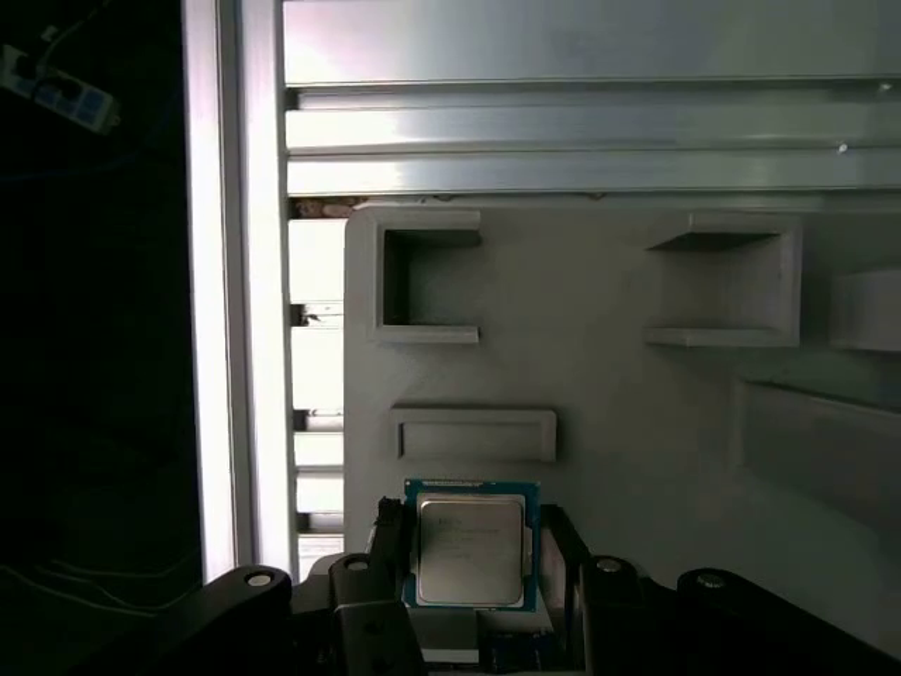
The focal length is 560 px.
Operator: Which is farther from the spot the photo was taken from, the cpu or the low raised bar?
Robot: The low raised bar.
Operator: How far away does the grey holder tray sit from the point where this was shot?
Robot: 20.2 cm.
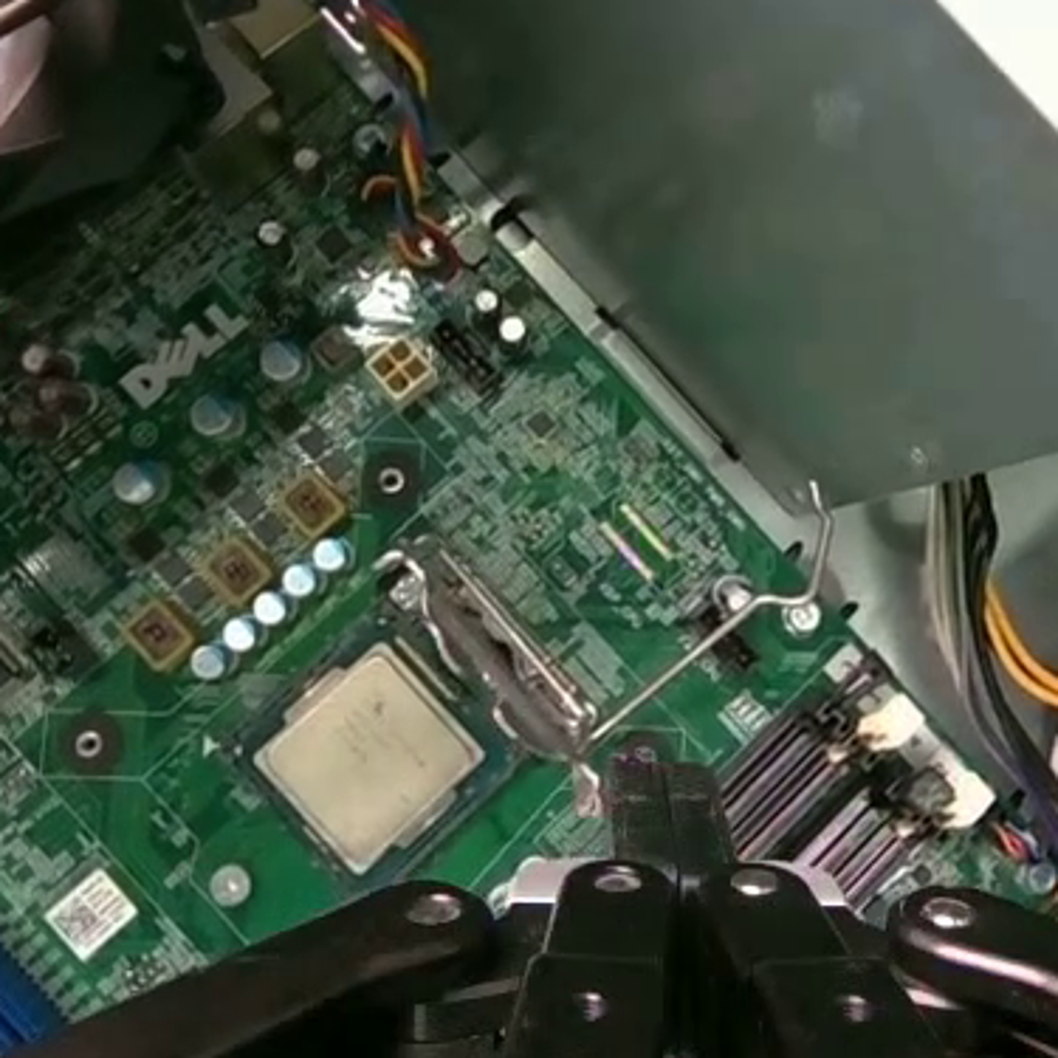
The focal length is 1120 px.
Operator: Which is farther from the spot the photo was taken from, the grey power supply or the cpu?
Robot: The cpu.
